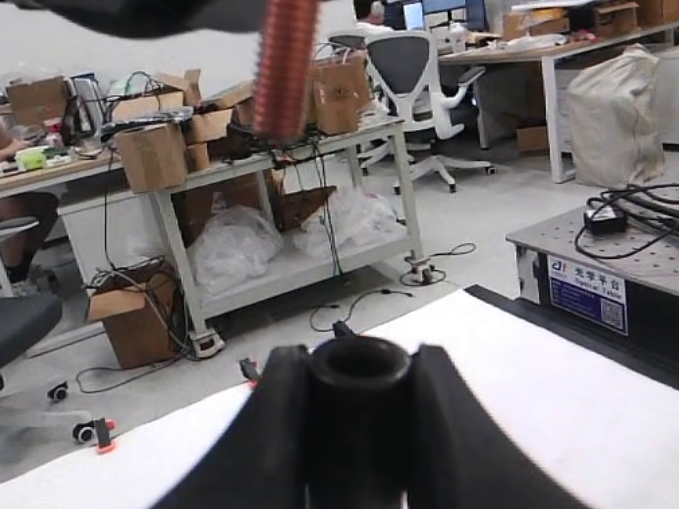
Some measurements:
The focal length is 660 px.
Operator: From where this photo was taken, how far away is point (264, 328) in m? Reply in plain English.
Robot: 2.53 metres from the camera.
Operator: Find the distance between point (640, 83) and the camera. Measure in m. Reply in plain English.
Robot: Maybe 3.16 metres.
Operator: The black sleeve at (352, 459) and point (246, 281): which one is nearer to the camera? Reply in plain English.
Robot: the black sleeve at (352, 459)
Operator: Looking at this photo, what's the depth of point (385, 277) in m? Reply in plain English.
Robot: Depth: 2.76 metres.
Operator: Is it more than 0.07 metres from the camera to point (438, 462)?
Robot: yes
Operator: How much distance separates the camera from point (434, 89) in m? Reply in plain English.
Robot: Roughly 3.68 metres from the viewpoint.
